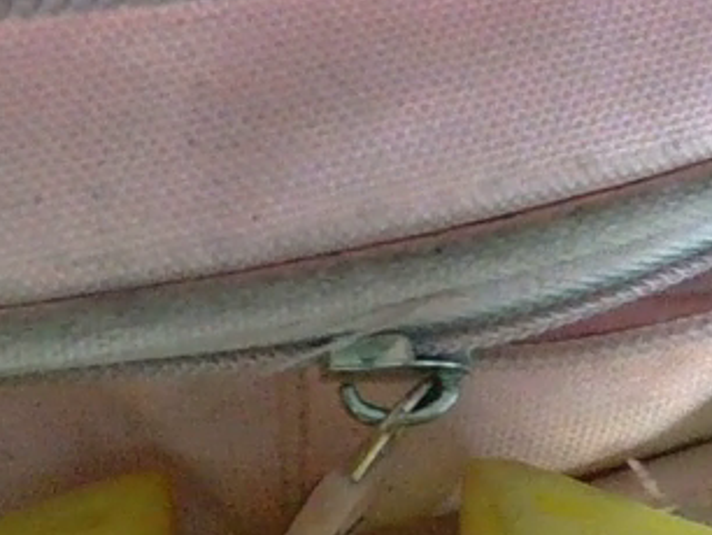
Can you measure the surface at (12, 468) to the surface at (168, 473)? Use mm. 15 mm
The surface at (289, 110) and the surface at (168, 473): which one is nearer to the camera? The surface at (289, 110)
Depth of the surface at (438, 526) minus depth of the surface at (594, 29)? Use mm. 28 mm
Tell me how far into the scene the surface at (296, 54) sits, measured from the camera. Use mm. 66 mm
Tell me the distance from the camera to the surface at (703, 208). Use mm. 78 mm
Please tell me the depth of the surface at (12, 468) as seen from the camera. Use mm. 88 mm
